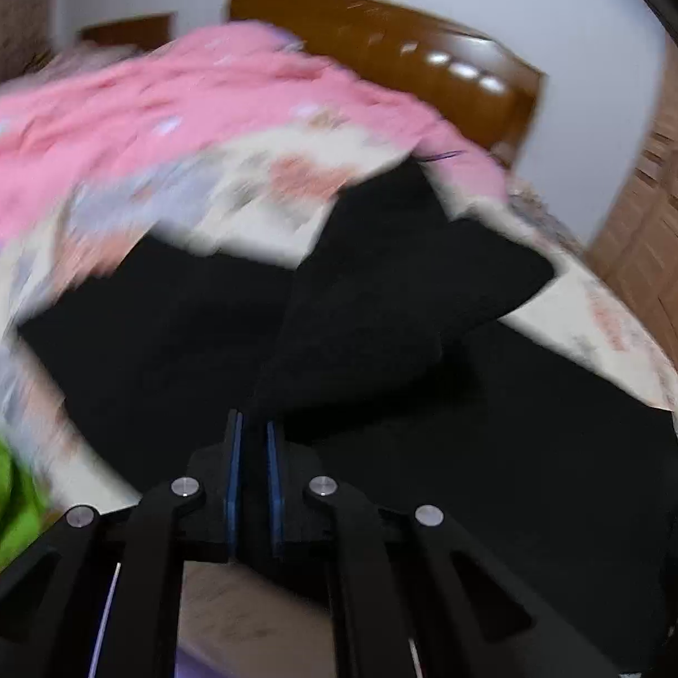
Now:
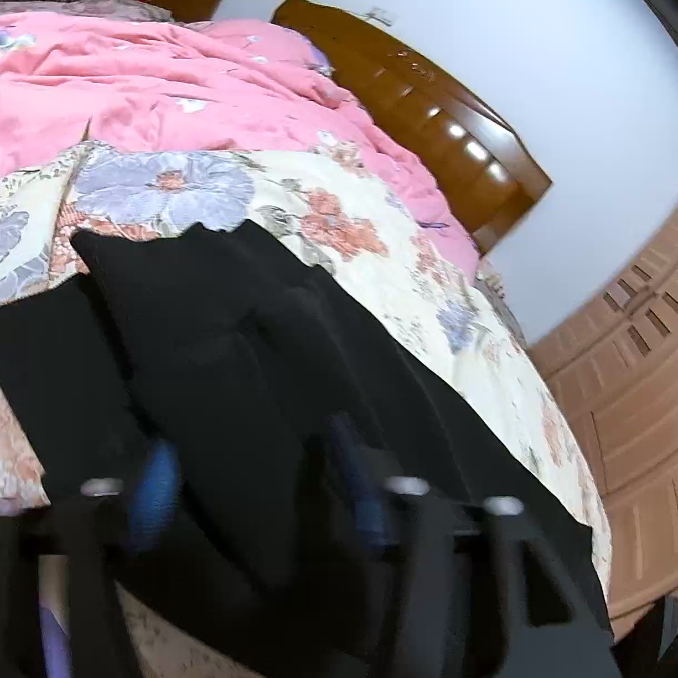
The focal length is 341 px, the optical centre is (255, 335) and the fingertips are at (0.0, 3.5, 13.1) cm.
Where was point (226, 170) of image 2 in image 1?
[188, 168]
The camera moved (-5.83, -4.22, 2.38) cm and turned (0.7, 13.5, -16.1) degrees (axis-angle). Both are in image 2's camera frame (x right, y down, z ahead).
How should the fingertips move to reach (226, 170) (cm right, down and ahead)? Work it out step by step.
Same point in image 1: (188, 168)
Lens distortion: large, but it mostly cancels out here
Corrected for the turn = (188, 168) rotated by (-0.7, -13.5, 16.1) degrees = (154, 139)
Disparity in x = 154 - 226 = -72 px
Pixels from centre = 154 - 255 = -101 px
Depth = (focal length * move right - pixels from centre * move ahead) / disparity = (341 * (-5.83) - (-101) * 2.38) / (-72) = (-1988.03 - (-240.38)) / (-72) = -1747.65 / (-72) = 24.3 cm
Right of the camera ~ -2.2 cm
Down from the camera ~ -12.9 cm
From the fingertips = (right, down, depth) - fingertips = (-2.2, -12.9, 24.3) - (0.0, 3.5, 13.1) = (-2.2, -16.4, 11.2) cm
Is that point where the fingertips would close? no
